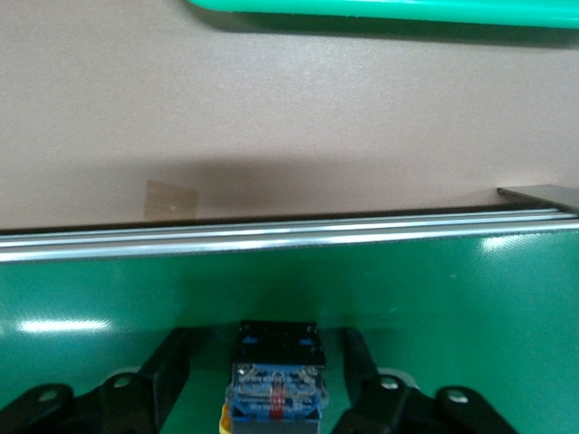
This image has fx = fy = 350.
Given the point at (469, 17) and the point at (75, 210), return the one closer to the camera. Answer in JSON.

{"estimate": "point at (469, 17)"}

Is the separation between the point at (418, 188) and the camera under 26cm? Answer in JSON.

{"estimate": true}

Determine the distance from the point at (125, 33) to the point at (431, 266). Give it in cm. Answer in JSON.

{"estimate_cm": 19.2}

I want to know how far the point at (431, 266) is from the camera. Give it in cm. Answer in JSON.

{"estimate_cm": 16.9}

Checking: how far is the point at (469, 17) from the point at (75, 210) (cm)? Answer in JSON.

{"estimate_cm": 22.5}

